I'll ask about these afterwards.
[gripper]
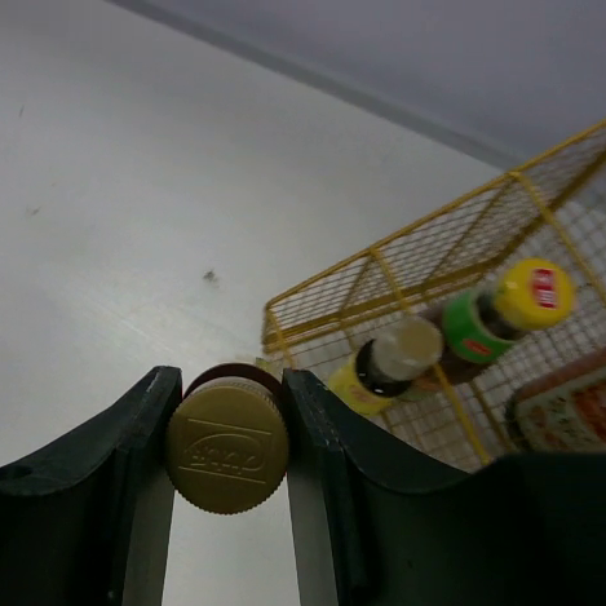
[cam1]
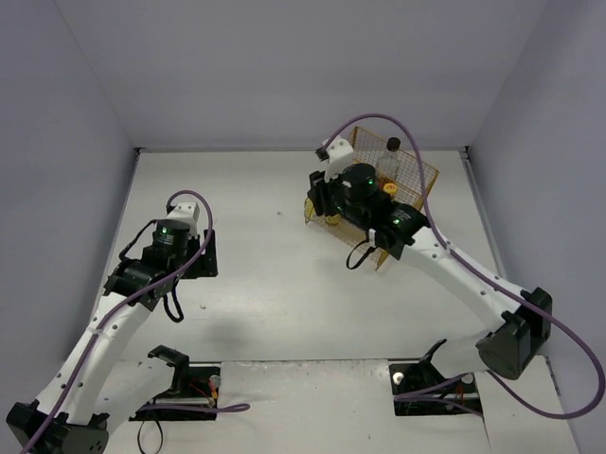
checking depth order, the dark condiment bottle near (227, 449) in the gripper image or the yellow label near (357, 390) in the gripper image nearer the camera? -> the dark condiment bottle
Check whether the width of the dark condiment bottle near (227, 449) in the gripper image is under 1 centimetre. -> nope
